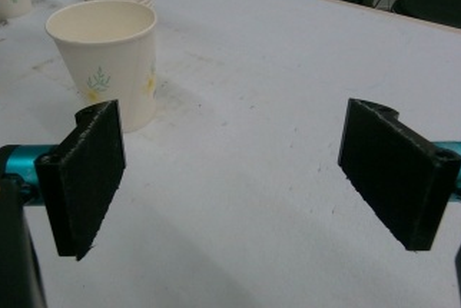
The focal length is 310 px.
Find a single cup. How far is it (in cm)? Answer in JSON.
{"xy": [108, 58], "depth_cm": 19.9}
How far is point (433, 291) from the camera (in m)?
0.16
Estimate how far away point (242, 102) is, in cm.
27.0
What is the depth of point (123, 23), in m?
0.23
